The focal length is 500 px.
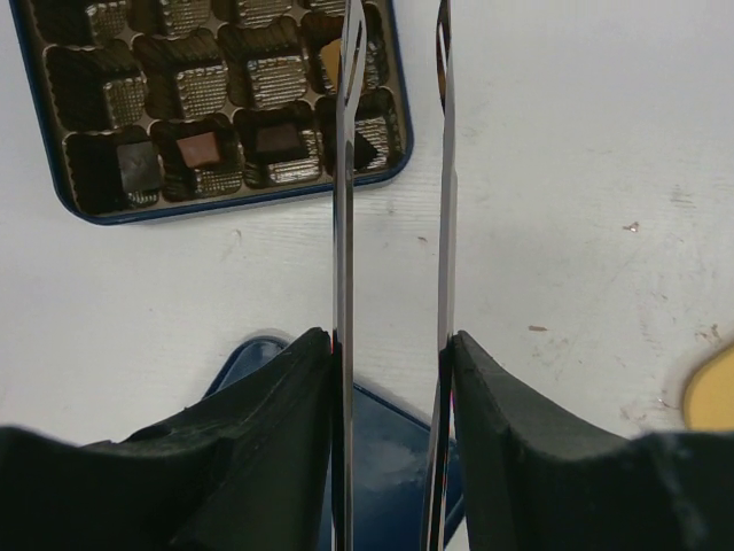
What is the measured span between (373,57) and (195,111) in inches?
3.90

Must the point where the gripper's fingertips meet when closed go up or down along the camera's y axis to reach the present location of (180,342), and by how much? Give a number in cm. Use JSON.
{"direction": "down", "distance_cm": 2.4}

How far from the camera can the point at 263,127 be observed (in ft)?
0.915

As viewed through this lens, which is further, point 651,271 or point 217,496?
point 651,271

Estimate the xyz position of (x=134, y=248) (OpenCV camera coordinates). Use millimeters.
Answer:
(-144, -17, 321)

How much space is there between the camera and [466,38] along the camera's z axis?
1.005 ft

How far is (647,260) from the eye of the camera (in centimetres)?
31.8

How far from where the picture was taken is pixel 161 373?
0.328 m

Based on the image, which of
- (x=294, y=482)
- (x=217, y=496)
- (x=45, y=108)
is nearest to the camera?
(x=217, y=496)

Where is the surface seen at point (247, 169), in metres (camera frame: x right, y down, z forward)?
(-0.065, -0.058, 0.278)

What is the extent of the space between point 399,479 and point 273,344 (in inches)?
4.87

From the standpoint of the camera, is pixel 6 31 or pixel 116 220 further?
pixel 6 31

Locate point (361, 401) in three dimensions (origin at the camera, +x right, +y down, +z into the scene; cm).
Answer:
(-0.3, 8.2, 32.6)

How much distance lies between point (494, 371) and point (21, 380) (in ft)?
1.107

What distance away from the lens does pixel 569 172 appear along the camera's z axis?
313mm

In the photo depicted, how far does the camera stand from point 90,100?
27.3 cm

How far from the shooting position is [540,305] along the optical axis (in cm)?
32.1

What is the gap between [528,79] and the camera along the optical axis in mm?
308

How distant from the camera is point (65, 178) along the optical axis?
26.3 cm

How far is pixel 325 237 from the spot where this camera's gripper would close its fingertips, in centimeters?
17.8

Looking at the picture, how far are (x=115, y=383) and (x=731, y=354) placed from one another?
1.339ft

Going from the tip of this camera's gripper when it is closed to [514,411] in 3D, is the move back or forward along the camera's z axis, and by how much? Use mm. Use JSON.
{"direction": "back", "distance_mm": 67}

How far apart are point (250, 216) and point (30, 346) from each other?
16.2 cm

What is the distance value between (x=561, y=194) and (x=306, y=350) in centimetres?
25.0

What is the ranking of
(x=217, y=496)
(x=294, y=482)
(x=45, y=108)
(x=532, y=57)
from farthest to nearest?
(x=532, y=57)
(x=45, y=108)
(x=294, y=482)
(x=217, y=496)

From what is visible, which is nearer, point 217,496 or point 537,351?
point 217,496

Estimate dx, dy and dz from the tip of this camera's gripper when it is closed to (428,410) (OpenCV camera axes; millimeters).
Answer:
(34, 71, 179)
